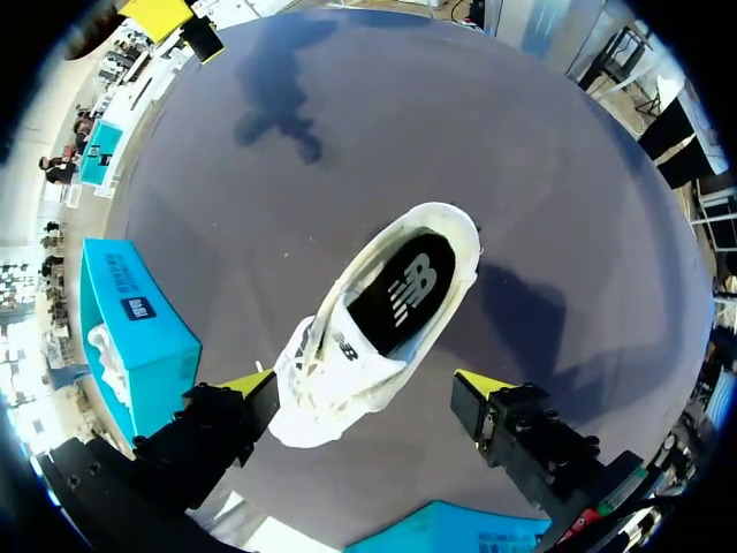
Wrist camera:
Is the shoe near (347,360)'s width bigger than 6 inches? no
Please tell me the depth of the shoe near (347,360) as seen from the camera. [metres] 0.137 metres
